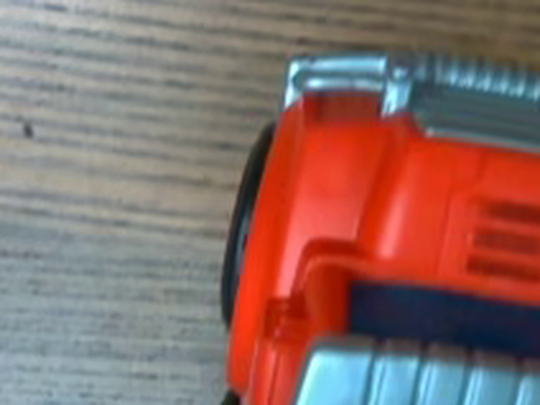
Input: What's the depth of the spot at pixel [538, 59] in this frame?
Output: 124 millimetres
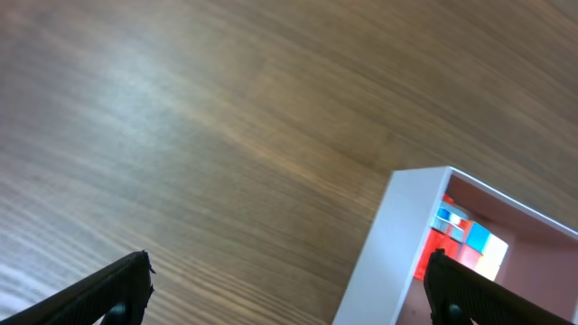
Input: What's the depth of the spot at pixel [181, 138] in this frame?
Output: 298 millimetres
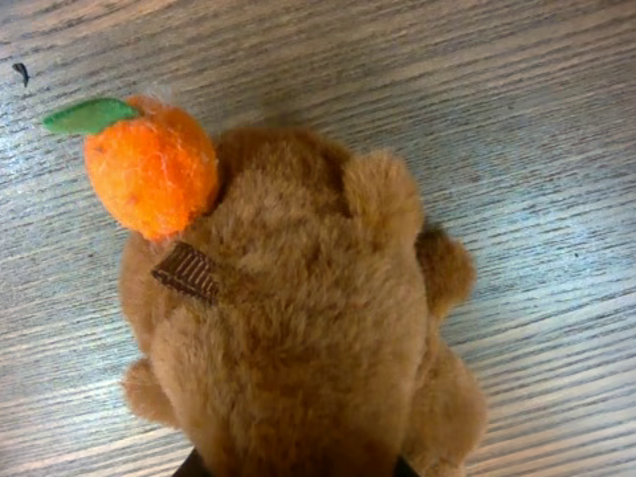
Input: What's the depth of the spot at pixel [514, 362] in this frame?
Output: 149 millimetres
